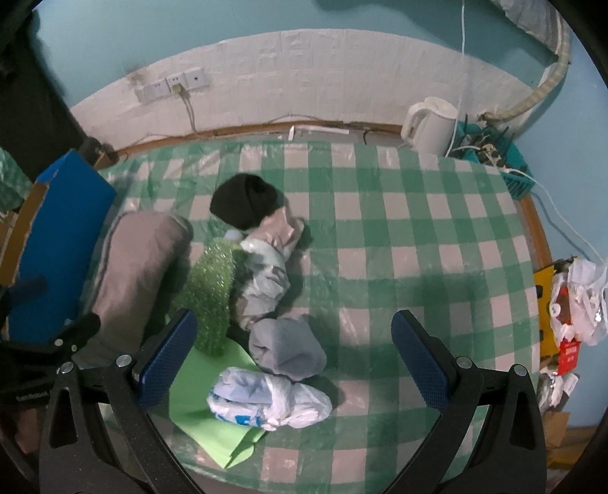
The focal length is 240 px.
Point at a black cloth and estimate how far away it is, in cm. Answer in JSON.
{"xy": [243, 199], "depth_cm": 22.6}
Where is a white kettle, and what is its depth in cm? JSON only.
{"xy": [427, 129], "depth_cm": 56.6}
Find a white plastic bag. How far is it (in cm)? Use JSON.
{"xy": [269, 404], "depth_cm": 14.3}
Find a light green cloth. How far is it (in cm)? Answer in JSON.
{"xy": [228, 443], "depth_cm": 13.1}
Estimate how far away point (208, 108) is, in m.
0.762
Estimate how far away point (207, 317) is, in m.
0.191
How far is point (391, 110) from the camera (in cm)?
70.9
